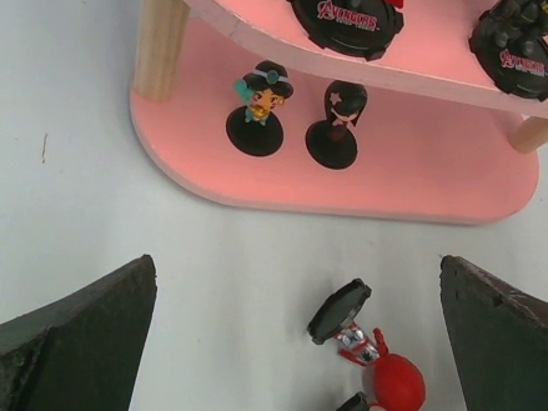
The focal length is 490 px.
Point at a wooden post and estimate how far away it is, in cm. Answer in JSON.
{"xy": [165, 14], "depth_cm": 28.9}
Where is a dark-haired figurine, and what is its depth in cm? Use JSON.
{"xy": [254, 128], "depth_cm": 38.6}
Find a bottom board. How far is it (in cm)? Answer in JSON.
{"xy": [437, 159], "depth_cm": 44.8}
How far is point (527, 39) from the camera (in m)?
0.263
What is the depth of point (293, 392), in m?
0.348
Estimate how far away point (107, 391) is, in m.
0.114
